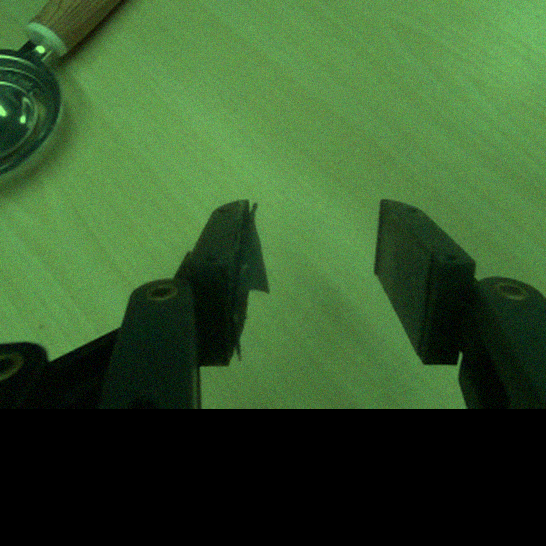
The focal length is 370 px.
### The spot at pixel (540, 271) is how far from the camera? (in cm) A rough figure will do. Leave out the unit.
15

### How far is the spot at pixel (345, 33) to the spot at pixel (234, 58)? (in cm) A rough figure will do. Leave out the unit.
6

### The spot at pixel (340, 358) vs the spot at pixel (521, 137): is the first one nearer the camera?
Yes.

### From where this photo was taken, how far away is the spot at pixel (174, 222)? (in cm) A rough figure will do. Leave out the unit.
16

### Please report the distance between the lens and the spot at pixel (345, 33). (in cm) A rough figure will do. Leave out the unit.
20

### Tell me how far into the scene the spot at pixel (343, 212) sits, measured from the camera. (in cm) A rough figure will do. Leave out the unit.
16

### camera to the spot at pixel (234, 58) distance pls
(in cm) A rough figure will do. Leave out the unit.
19

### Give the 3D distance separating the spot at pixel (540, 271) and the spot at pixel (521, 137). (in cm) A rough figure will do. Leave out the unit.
6

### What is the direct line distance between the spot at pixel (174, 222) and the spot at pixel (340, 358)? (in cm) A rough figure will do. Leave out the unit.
9

